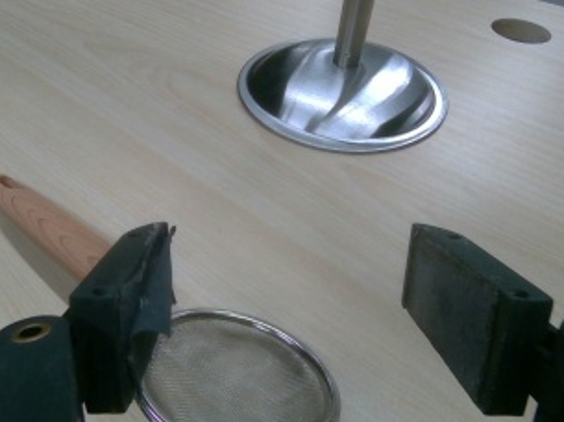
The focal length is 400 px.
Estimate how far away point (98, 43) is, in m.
0.325
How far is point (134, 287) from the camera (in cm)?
7.4
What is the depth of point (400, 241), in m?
0.199
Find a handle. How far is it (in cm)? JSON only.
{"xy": [45, 223], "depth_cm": 17.5}
